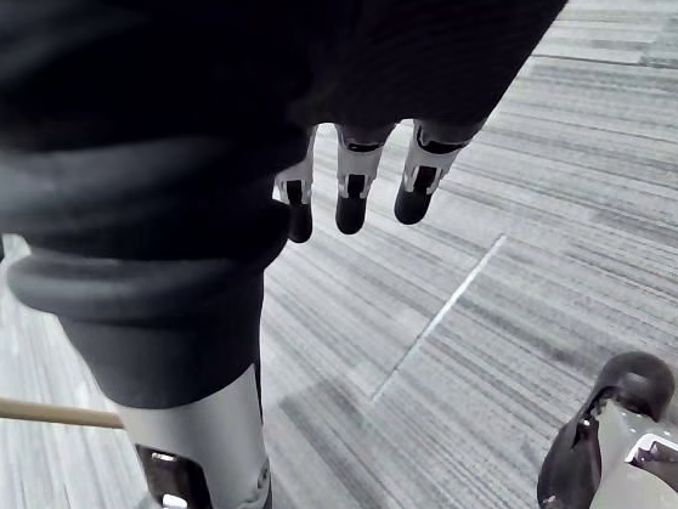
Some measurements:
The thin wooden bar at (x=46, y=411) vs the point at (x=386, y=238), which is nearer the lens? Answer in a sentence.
Between the thin wooden bar at (x=46, y=411) and the point at (x=386, y=238), the one more in the foreground is the thin wooden bar at (x=46, y=411).
